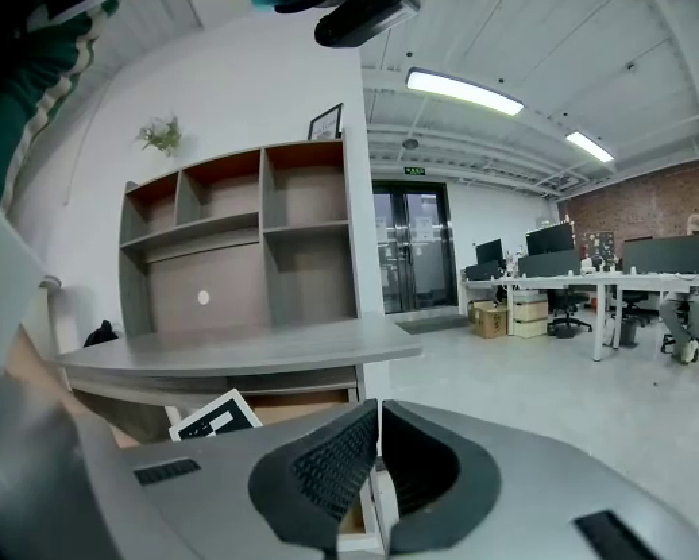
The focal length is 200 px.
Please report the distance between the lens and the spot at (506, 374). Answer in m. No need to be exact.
1.3 m.
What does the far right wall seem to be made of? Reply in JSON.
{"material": "brick"}
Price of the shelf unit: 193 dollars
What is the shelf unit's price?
The shelf unit's price is 193 dollars.
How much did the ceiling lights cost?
Can't tell from the photo.
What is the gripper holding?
The gripper doesn't appear to be holding anything.
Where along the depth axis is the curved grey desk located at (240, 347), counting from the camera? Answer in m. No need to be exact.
0.3 m.
